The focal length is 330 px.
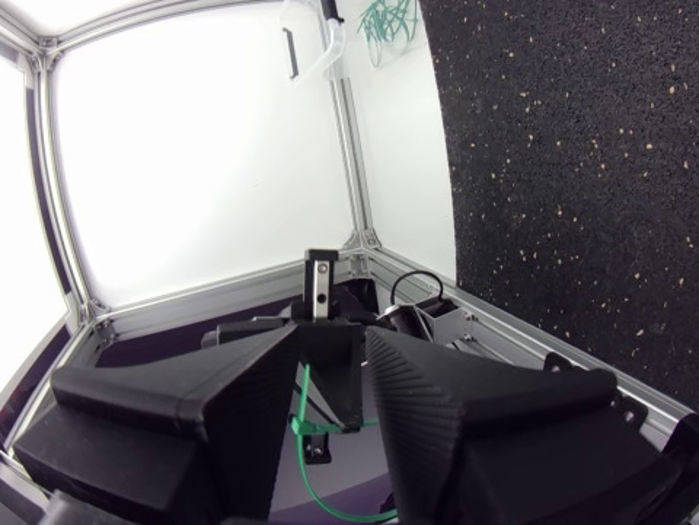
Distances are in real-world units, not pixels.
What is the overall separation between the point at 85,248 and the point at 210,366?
838mm

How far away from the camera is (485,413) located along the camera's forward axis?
3.9 centimetres

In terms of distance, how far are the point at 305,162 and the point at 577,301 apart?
26.01 inches

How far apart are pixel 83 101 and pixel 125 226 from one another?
0.340m

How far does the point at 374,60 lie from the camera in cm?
57.7

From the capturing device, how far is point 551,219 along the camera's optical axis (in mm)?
328

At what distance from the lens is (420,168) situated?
0.573 meters

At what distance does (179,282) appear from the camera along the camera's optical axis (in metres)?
0.740

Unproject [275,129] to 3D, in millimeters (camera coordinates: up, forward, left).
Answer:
(317, 731, 174)

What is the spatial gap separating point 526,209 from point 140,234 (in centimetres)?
77.8

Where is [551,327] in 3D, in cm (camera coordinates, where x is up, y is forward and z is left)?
(-8.6, 36.3, -25.8)

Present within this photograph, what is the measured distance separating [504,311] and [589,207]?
213 millimetres

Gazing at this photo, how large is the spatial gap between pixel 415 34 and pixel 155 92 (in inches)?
23.01

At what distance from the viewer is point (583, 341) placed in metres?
0.314

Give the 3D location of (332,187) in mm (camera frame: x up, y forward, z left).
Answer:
(189, 821, 42)

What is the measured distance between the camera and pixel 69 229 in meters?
0.580

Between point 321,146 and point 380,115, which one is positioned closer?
point 380,115

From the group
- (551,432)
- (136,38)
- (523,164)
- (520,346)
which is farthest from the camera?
(136,38)

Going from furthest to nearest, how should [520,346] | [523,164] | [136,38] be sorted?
[136,38]
[520,346]
[523,164]

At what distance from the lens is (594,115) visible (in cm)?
23.1

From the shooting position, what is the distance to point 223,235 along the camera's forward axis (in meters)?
0.754

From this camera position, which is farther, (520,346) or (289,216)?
(289,216)

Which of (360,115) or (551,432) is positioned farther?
(360,115)
